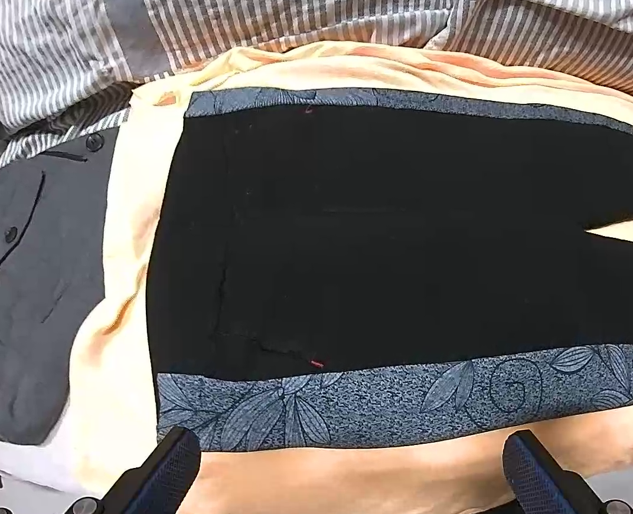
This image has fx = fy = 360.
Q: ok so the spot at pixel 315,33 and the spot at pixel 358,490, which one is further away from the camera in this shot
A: The spot at pixel 315,33.
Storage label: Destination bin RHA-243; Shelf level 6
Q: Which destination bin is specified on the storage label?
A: RHA-243
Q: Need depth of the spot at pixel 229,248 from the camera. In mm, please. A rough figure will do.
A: ~289 mm.
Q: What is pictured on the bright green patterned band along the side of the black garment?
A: The band is blue-grey, with leaves and swirls.
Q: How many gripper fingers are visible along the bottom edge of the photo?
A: Two gripper fingers.
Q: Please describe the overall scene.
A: A black garment with patterned side panels lies spread out on a pale orange cloth. A dark grey garment with buttons is at the left, and striped fabric is bunched along the top. Two dark gripper fingers reach in from the bottom.
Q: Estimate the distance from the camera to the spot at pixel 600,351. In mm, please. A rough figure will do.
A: ~241 mm.
